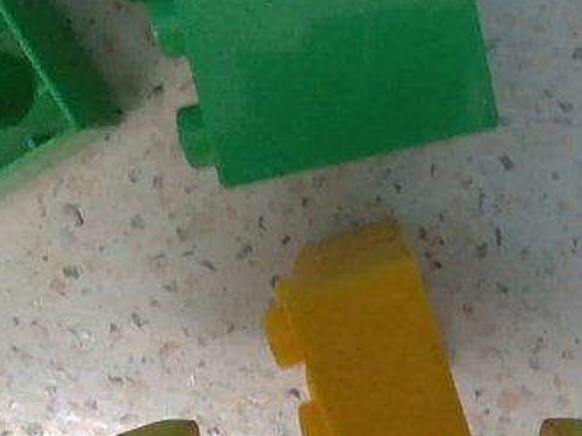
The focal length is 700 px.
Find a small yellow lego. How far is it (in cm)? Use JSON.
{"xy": [375, 360], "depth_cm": 9.6}
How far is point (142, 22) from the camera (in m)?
0.120
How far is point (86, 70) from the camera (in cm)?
11.6
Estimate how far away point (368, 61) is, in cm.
9.1
